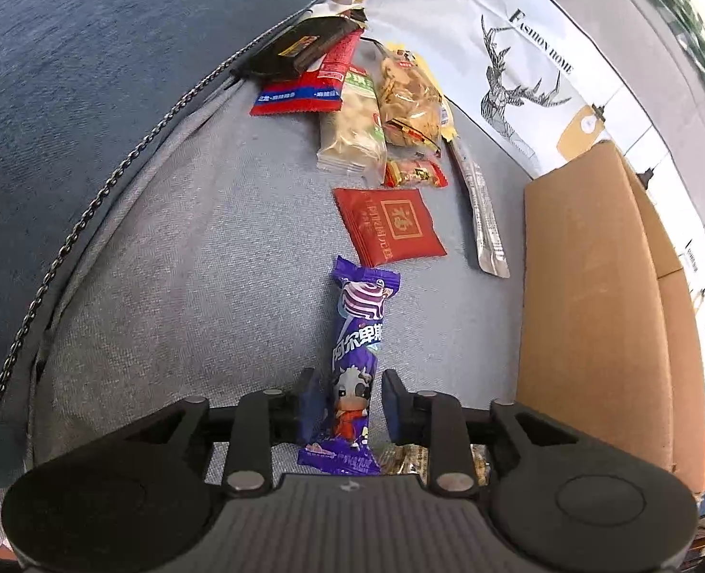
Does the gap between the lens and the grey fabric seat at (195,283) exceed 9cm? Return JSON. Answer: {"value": true}
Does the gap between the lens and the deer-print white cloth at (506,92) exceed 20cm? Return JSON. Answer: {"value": true}
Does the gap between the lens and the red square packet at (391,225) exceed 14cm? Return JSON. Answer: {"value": true}
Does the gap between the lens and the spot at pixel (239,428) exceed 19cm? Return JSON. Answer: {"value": false}
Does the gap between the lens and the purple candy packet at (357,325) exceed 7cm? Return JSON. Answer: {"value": true}
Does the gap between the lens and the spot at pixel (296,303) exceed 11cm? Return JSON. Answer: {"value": true}
